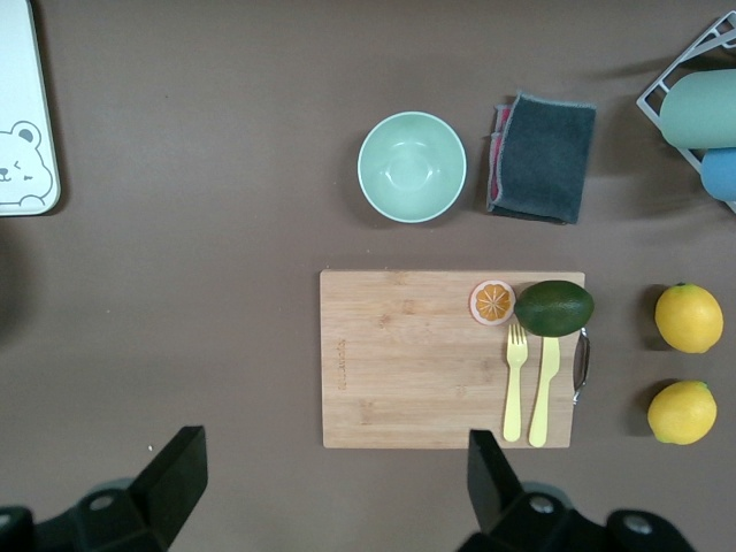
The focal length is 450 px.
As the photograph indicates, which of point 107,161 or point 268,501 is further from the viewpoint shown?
point 268,501

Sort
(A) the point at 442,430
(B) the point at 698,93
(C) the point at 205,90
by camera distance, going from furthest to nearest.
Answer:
1. (A) the point at 442,430
2. (C) the point at 205,90
3. (B) the point at 698,93

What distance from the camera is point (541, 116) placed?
519mm

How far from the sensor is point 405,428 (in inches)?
23.27

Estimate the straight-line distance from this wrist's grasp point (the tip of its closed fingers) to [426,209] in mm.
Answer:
386

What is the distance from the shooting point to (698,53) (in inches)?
20.05

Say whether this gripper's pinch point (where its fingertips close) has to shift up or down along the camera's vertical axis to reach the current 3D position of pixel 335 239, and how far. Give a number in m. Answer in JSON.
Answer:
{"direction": "up", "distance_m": 0.108}

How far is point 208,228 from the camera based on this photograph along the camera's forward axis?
561mm

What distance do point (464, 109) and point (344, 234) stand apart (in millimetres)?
209

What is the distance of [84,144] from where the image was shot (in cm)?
54.6

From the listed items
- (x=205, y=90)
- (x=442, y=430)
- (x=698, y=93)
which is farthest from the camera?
(x=442, y=430)

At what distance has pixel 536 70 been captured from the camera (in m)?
0.53

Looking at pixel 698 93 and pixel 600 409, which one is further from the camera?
pixel 600 409

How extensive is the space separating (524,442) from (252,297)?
1.337 feet

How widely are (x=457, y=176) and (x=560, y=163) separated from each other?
0.13 m

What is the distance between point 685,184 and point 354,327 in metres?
0.45

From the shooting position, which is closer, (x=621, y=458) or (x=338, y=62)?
(x=338, y=62)

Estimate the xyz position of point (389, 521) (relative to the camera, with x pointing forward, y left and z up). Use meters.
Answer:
(0.625, -0.026, -0.344)

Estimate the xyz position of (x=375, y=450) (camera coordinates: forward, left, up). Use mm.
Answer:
(608, -6, -236)

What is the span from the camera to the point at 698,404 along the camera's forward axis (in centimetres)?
53.6

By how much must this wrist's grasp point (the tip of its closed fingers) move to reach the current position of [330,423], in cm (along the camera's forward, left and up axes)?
(42.8, 4.3, -13.4)

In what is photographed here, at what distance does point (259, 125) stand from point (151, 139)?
0.14 meters

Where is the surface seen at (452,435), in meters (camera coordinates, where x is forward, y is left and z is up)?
(0.593, -0.109, -0.210)

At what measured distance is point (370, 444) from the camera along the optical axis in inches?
23.46

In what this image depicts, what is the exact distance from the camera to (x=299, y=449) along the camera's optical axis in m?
0.61

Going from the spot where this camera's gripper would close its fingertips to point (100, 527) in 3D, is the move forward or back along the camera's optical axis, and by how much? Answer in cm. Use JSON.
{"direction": "back", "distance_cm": 6.7}

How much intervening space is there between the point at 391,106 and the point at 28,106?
44.0 centimetres
